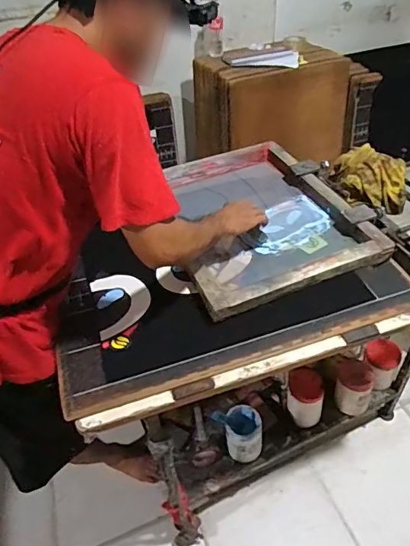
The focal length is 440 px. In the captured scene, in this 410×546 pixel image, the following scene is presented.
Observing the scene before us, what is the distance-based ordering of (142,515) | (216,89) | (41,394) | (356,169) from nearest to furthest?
1. (41,394)
2. (356,169)
3. (142,515)
4. (216,89)

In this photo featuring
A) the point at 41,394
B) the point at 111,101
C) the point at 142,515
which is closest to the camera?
the point at 111,101

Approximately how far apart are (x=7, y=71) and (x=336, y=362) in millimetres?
1161

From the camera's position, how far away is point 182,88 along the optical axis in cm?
229.1

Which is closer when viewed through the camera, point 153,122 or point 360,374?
point 360,374

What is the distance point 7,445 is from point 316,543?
3.040ft

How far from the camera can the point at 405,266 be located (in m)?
1.053

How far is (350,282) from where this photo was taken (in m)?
1.028

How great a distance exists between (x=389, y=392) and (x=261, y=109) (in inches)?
49.21

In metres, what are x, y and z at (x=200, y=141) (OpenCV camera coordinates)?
(-0.025, -0.727, 2.366)

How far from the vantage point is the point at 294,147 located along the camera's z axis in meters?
2.053

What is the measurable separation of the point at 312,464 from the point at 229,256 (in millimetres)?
832

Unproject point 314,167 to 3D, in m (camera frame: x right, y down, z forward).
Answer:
(0.332, -0.321, 1.308)

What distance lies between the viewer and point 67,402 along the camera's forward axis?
2.766ft

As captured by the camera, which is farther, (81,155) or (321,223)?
(321,223)

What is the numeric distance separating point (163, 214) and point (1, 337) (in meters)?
0.363

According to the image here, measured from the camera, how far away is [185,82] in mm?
2258

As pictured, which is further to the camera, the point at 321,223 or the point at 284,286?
the point at 321,223

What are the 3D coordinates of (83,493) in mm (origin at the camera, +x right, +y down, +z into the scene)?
(-385, 694, 1448)

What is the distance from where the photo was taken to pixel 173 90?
7.496 ft

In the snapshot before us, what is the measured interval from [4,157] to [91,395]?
46.9 centimetres

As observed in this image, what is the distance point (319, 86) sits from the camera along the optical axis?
1969 mm

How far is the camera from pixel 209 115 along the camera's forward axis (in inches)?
84.12
